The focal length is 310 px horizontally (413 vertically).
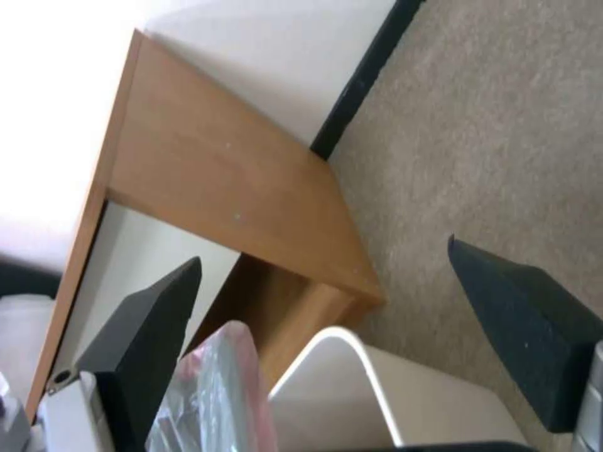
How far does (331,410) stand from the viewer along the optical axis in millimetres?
333

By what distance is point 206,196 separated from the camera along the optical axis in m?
0.374

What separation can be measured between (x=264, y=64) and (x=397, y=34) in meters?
0.282

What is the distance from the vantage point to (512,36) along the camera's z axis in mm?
471

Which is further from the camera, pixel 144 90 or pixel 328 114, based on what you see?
pixel 328 114

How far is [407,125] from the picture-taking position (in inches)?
23.25

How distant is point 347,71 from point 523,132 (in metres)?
0.350

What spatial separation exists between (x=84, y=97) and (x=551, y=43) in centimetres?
74.8

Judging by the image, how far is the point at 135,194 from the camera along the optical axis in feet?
0.990

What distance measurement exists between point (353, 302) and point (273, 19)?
0.409m

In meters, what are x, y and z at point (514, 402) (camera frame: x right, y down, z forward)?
(0.253, 0.157, 0.363)

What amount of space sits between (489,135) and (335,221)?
0.893ft

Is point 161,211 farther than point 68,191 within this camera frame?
No

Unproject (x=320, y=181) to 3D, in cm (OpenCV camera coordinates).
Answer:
(3.6, -7.2, 65.0)

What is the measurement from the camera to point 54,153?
0.573 m

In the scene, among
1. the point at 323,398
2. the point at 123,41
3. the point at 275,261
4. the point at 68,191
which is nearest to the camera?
the point at 323,398

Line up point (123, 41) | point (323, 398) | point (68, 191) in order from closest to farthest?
point (323, 398) → point (123, 41) → point (68, 191)

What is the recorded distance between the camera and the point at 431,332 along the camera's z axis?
0.461 m

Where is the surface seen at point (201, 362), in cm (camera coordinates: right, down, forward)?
(-10.4, 10.4, 31.3)

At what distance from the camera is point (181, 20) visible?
0.521m

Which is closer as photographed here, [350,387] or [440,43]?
[350,387]

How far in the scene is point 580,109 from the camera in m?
0.385

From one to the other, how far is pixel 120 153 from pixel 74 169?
1.254ft
